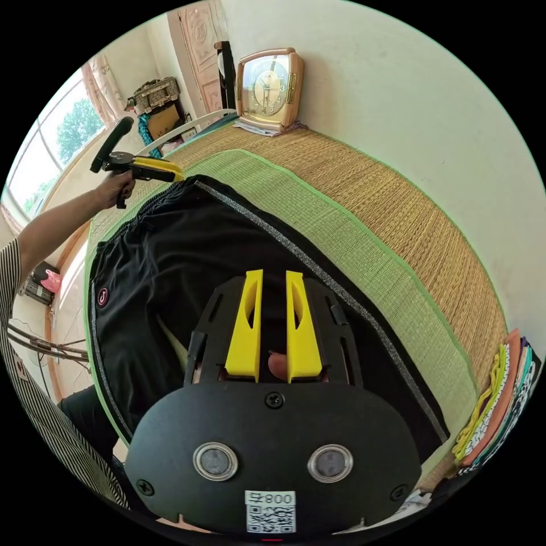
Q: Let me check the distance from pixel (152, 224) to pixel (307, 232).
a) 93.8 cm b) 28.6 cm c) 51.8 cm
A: b
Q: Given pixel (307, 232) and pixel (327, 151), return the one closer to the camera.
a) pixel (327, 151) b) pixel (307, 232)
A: b
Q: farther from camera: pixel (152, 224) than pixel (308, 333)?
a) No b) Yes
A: b
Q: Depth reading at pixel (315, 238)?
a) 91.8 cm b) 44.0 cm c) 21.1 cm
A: c
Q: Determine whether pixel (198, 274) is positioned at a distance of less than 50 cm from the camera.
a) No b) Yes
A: b
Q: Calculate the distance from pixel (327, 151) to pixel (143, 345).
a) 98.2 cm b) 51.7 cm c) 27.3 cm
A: b
